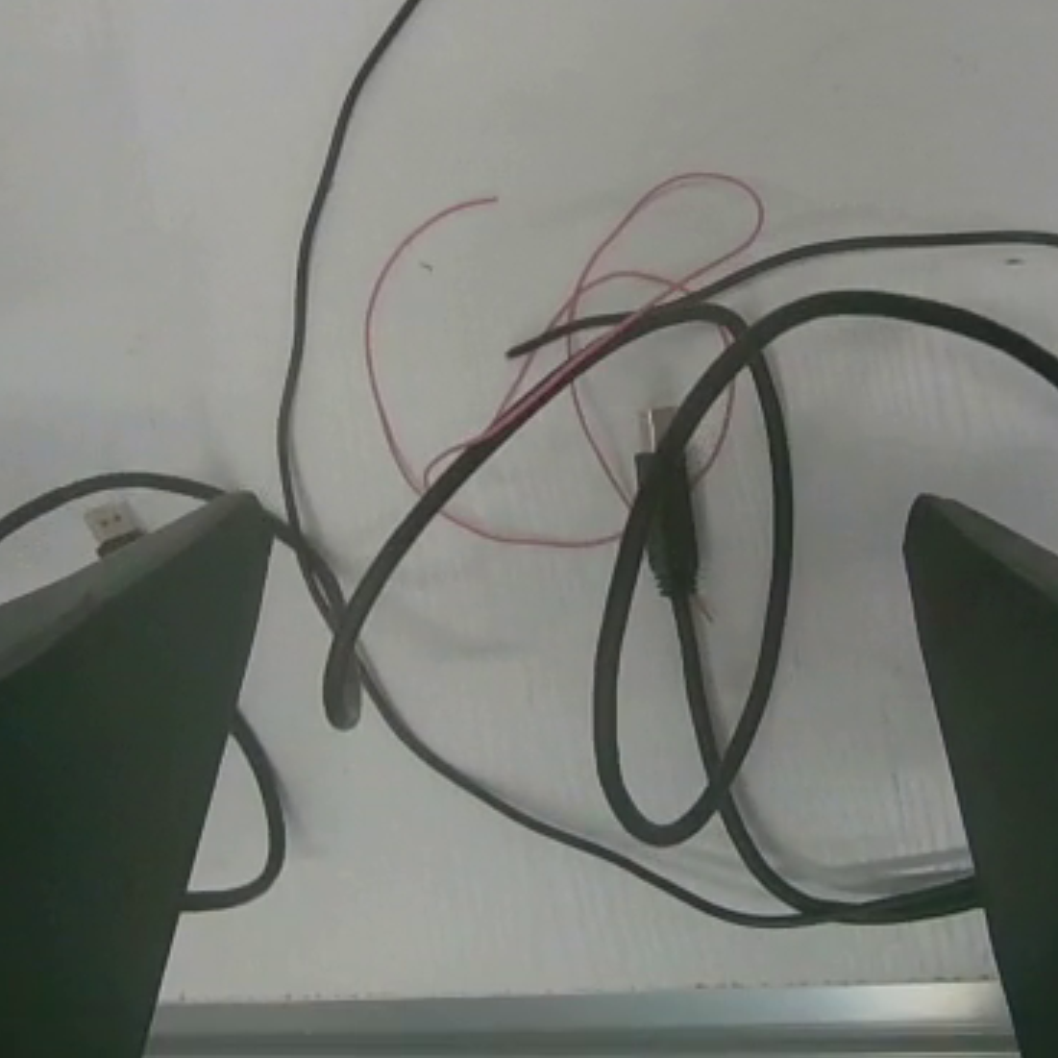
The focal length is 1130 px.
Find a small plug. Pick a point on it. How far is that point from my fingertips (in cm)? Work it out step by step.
Where the fingertips would meet: pixel (578, 520), depth ≈ 14.9 cm
Small plug: pixel (673, 546), depth ≈ 31.8 cm
Ahead = object depth − fingertip depth = 31.8 − 14.9 = 16.9 cm
Right of the fingertips ≈ 2.5 cm
Down from the fingertips ≈ 2.7 cm
Distance = √(ahead² + right² + down²) = √(16.9² + 2.5² + 2.7²) = 17.3 cm
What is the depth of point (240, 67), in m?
0.387
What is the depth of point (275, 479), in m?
0.377
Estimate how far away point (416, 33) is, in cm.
36.1
